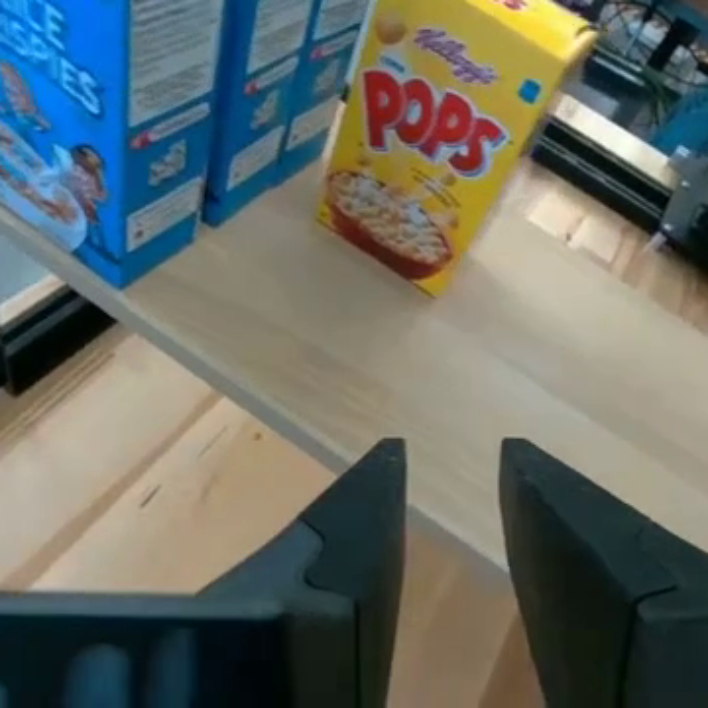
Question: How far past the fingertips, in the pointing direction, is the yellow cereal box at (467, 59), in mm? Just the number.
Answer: 152

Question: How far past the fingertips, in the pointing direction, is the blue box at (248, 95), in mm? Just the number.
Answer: 159

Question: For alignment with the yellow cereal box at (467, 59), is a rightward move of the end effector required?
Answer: yes

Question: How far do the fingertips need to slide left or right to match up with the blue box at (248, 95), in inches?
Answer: left: 2.7

